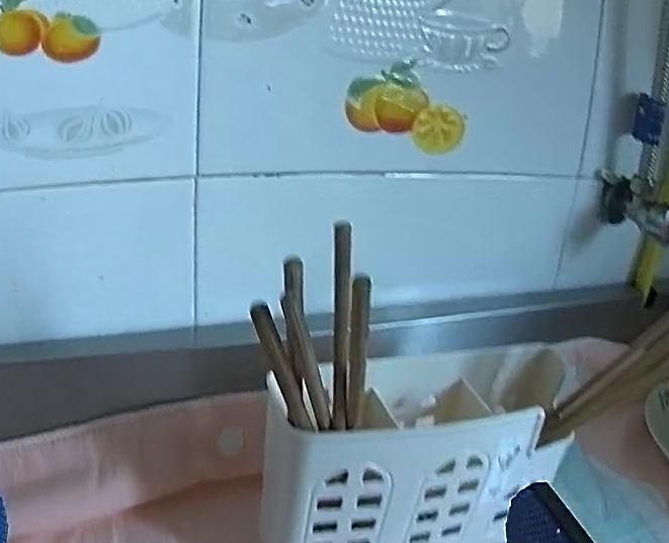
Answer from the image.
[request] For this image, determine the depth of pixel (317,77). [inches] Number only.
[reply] 15.6
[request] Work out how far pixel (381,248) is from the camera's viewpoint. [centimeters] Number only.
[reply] 47.0
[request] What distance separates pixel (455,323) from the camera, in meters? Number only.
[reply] 0.498
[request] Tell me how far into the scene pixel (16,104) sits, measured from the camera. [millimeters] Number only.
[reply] 327
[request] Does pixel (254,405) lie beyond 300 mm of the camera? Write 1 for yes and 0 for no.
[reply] 1
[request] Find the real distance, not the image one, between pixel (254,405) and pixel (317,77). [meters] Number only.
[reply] 0.233
